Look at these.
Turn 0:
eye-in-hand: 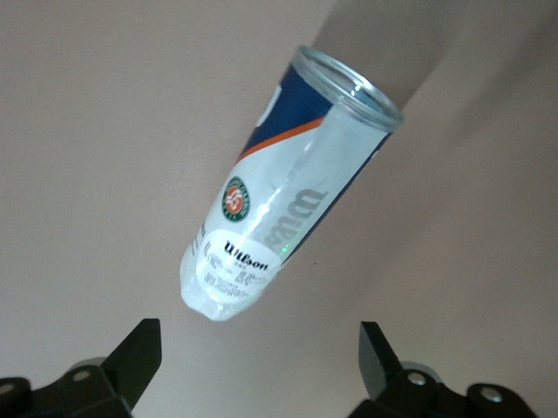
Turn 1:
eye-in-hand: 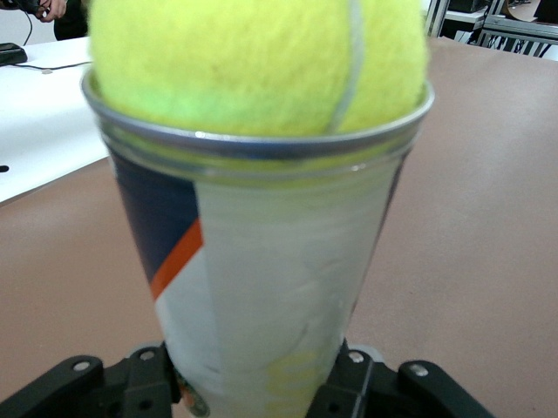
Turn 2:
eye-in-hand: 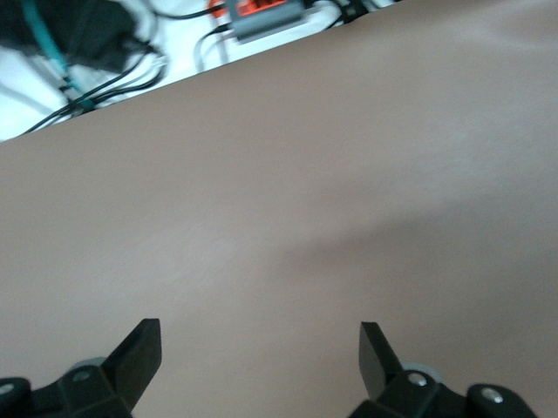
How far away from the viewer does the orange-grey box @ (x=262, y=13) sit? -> 414 mm.
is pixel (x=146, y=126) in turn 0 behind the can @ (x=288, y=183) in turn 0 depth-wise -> Yes.
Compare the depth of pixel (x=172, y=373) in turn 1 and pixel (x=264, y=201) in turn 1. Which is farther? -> Pixel (x=172, y=373) in turn 1.
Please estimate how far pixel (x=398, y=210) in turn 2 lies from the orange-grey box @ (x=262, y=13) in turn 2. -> 297 mm.
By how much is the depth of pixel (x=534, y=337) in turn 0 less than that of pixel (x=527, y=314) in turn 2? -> 95 mm.
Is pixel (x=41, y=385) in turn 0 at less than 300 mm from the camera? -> No.
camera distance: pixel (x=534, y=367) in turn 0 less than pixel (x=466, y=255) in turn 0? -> No.
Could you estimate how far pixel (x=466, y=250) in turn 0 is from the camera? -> 283 mm.
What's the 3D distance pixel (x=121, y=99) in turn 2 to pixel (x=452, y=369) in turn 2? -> 545 mm.
